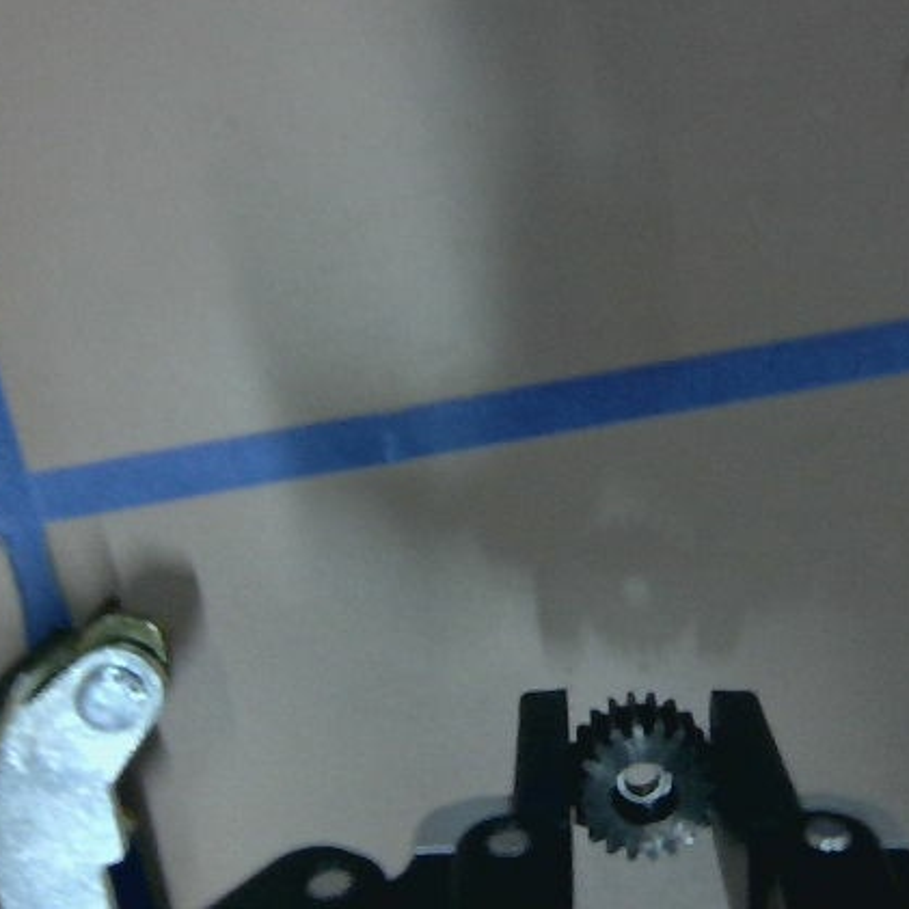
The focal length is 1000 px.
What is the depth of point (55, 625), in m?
0.187
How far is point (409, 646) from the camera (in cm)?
18.9
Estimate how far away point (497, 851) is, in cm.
11.1
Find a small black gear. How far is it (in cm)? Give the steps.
Pixel: (644, 795)
Endpoints: (584, 777), (705, 774)
Span in pixels = sqrt((705 - 584)^2 + (777 - 774)^2) = 121 px
Actual span: about 1.6 cm
Distance from the camera = focal length * actual span / span in pixels = 1000 * 1.6 / 121 = 13.2 cm
